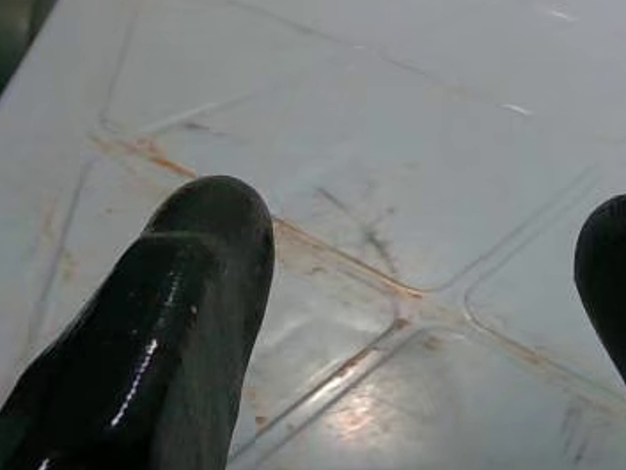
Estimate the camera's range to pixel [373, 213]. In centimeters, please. 21.6 centimeters.
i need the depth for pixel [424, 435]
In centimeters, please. 15.7 centimeters.
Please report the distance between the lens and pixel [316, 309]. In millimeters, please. 184 millimeters.
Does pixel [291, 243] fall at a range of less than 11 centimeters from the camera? No.
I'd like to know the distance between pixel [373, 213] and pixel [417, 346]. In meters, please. 0.052 meters.
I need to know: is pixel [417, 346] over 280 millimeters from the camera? No.
